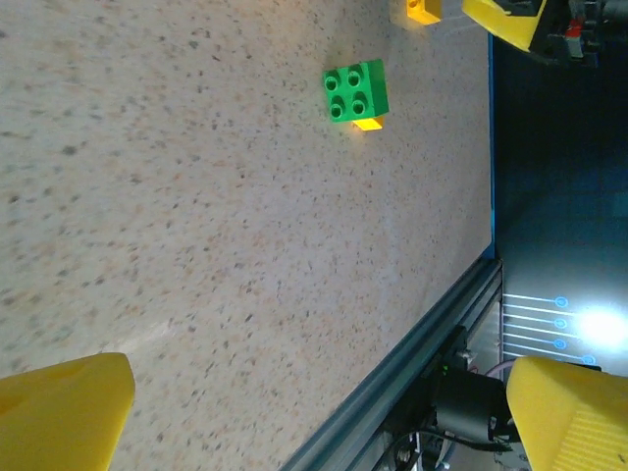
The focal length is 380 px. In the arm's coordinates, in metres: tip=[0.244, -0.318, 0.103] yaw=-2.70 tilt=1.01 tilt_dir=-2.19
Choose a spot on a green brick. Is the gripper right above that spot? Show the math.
Green brick: at (354, 87)
Where the gripper would land: (130, 317)
Offset right in the picture: about 0.122 m
Offset up in the picture: about 0.115 m
Picture right, in the arm's axes = (cos(yaw), sin(yaw)) = (cos(-2.70), sin(-2.70)) = (-0.904, -0.427)
Picture up, in the arm's axes = (-sin(yaw), cos(yaw)) = (0.427, -0.904)
Move = offset right * picture right + offset up * picture up = 0.122 * (-0.904, -0.427) + 0.115 * (0.427, -0.904) = (-0.061, -0.156) m
Target = tip + move = (0.244, -0.318) + (-0.061, -0.156) = (0.183, -0.474) m
Distance to move = sqrt((-0.061)^2 + (-0.156)^2) = 0.168 m
Lined up (within 0.02 m)? 0.168 >= 0.02, so no
